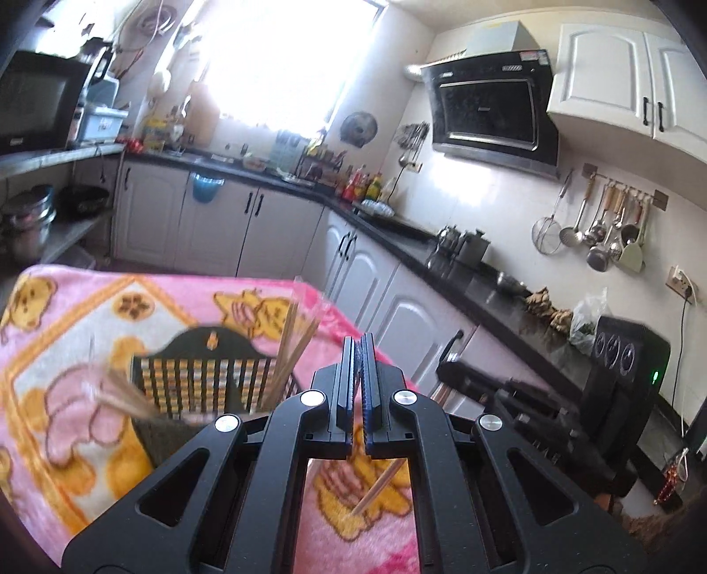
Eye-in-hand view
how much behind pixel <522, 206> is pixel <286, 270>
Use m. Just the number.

0.6

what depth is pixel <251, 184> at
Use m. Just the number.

1.4

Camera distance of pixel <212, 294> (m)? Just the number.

0.6

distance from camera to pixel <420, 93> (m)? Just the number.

1.9

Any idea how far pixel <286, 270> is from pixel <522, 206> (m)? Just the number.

1.4

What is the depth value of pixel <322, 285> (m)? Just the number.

1.5

